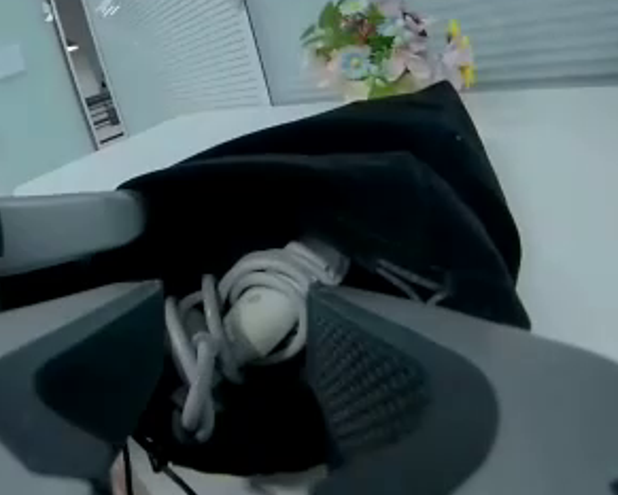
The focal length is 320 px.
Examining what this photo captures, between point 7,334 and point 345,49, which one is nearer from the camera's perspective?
point 7,334

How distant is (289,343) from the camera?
17.5 cm

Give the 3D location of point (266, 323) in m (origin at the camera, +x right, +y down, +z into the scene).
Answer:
(-0.019, 0.036, 0.157)

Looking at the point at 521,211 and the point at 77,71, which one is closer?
the point at 521,211

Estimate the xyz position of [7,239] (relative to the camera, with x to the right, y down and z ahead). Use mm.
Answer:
(-108, 6, 89)

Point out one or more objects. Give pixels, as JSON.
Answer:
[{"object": "coiled white cord", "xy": [251, 309]}, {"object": "bag", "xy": [383, 181]}]

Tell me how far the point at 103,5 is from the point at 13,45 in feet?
3.77

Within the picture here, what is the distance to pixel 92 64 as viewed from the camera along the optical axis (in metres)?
1.76

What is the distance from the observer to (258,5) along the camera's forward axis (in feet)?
1.96

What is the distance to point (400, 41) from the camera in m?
0.31

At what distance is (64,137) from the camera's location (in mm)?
1788

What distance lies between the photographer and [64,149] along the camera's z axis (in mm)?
1820

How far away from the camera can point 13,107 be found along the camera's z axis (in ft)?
4.72

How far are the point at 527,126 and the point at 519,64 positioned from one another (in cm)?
19.4

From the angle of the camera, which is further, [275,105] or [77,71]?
[77,71]

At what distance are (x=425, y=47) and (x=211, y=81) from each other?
720mm

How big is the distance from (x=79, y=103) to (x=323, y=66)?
2.30 metres

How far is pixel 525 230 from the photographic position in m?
0.23
